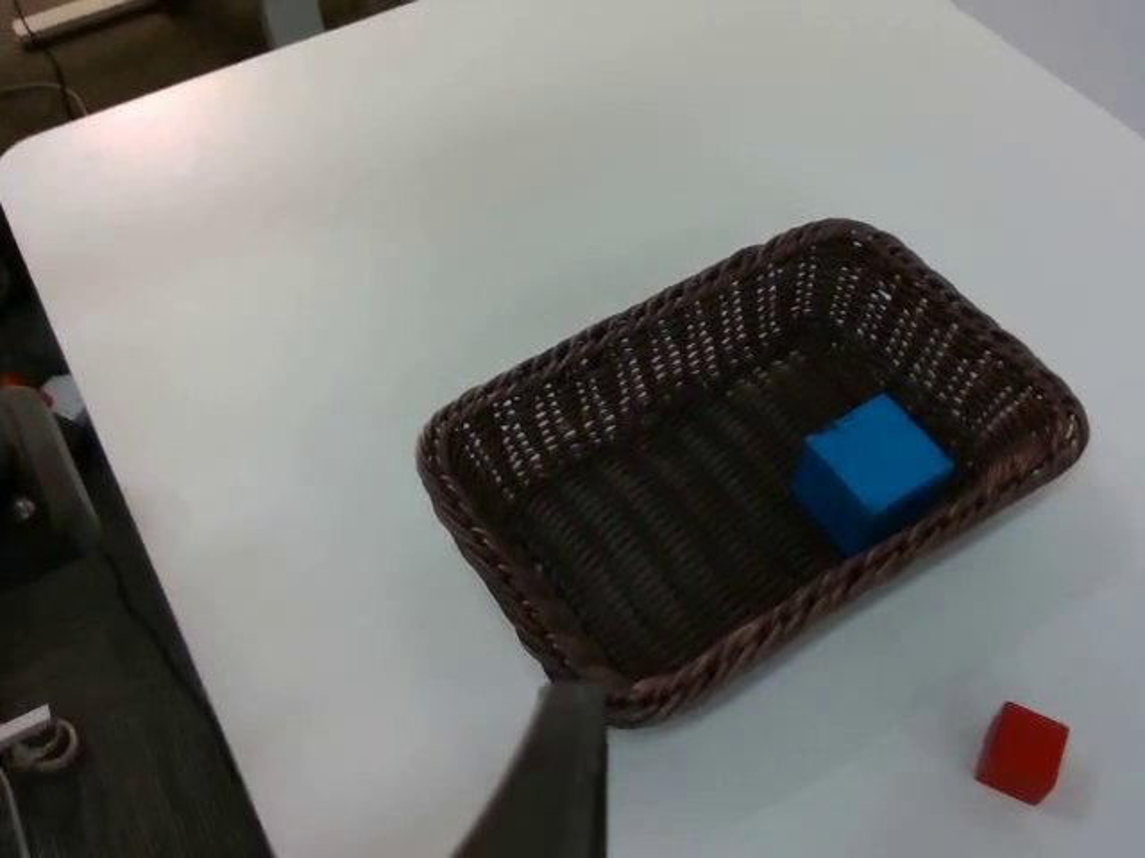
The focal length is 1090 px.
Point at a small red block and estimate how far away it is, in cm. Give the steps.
Location: (1024, 751)
Opposite edges: (1007, 792), (1039, 716)
Size in pixels = √((1039 - 1007)² + (792 - 716)²) = 82 px
Actual size ≈ 3.7 cm
Depth = focal length × actual size / size in pixels = 1090 × 3.7 / 82 = 49.2 cm
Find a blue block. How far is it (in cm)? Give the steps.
Location: (872, 472)
Opposite edges: (816, 521), (920, 428)
Size in pixels = √((920 - 816)² + (521 - 428)²) = 140 px
Actual size ≈ 6.9 cm
Depth = focal length × actual size / size in pixels = 1090 × 6.9 / 140 = 53.7 cm
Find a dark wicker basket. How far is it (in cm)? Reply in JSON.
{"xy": [610, 481], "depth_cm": 58.3}
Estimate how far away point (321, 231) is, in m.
0.714
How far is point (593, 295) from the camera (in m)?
0.675
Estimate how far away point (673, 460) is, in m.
0.589
